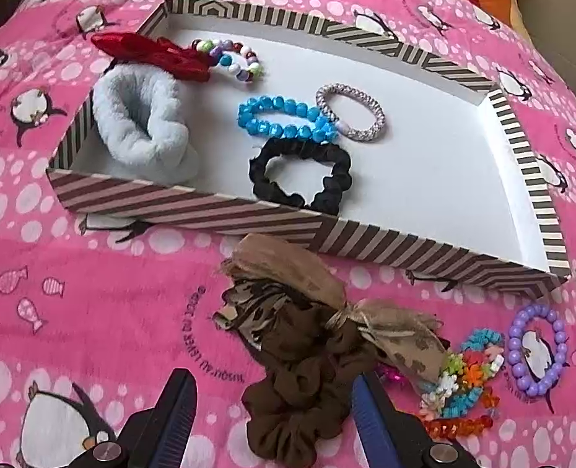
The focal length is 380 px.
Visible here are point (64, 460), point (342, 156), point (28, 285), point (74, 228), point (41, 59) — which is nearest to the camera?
point (64, 460)

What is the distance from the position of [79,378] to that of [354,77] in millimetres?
314

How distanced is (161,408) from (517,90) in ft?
1.674

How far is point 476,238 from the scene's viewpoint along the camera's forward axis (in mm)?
256

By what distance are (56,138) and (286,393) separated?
0.221 meters

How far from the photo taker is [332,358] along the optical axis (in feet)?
0.565

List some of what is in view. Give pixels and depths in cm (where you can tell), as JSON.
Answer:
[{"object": "silvery braided ring", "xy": [352, 112]}, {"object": "shallow striped box", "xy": [401, 248], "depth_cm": 20.1}, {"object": "red bow", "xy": [153, 53], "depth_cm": 20.5}, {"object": "chunky blue bead bracelet", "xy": [284, 117]}, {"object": "fluffy pale-blue scrunchie", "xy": [140, 124]}, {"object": "crinkled brown fabric scrunchie", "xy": [298, 405], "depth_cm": 15.2}]

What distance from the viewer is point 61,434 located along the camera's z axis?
13.6 centimetres

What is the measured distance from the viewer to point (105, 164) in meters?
0.216

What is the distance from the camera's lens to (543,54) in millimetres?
737

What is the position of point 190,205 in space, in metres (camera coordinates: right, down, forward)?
(-0.048, -0.015, 0.186)

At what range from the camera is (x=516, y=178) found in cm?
28.9

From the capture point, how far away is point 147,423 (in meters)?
0.081

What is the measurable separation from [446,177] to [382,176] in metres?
0.061

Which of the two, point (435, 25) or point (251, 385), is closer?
point (251, 385)

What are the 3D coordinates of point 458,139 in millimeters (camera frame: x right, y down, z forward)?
(153, -89, 315)

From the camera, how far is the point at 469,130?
329mm

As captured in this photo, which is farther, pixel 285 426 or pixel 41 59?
pixel 41 59
